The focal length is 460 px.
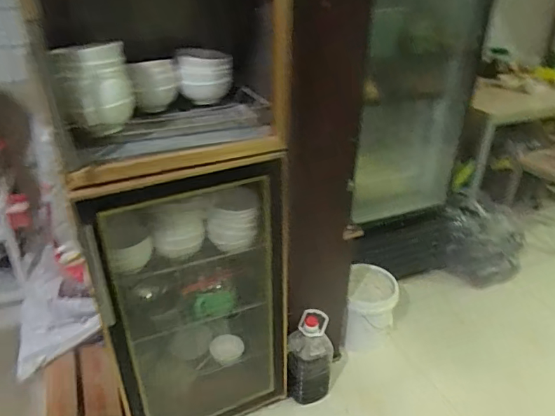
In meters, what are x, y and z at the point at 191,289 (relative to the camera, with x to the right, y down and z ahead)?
(-0.265, 0.252, 1.407)

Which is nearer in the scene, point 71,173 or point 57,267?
point 71,173

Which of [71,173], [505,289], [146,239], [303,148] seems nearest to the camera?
[71,173]

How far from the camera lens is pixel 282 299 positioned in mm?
1536

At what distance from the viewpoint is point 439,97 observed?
90.02 inches

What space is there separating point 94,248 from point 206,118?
17.55 inches

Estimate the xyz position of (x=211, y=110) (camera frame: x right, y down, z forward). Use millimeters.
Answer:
(-181, -271, 1263)

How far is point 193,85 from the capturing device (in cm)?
121.4

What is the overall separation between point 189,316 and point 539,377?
5.014 feet

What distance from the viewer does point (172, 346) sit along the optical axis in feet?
5.247

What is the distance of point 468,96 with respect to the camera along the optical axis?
88.05 inches

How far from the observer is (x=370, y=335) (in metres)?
1.826

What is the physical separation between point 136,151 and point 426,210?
58.50 inches

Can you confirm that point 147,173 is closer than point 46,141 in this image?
Yes

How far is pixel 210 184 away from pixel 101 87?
0.318 metres

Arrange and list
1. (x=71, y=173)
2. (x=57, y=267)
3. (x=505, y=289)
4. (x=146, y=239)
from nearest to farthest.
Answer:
(x=71, y=173), (x=146, y=239), (x=57, y=267), (x=505, y=289)

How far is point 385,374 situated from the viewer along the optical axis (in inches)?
69.37

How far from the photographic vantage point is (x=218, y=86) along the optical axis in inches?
48.78

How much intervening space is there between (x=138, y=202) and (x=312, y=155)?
657mm

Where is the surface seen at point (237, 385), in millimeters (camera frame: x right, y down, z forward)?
(-136, 611, 1568)

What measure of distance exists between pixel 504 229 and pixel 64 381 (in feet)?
6.708

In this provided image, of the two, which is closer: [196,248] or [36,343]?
[196,248]

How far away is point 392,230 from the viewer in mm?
2019
